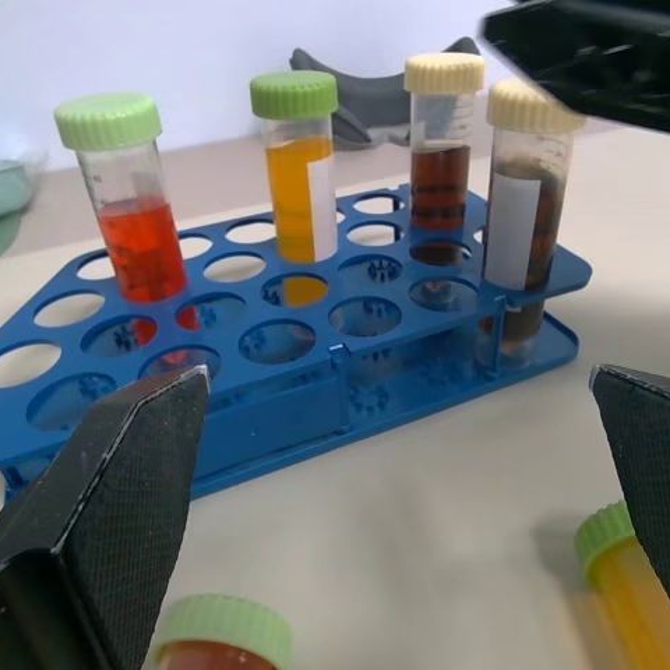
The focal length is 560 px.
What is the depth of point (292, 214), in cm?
23.6
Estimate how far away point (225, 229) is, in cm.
27.8
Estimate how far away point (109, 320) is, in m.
0.22
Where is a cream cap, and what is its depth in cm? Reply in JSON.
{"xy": [432, 73], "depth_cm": 22.9}
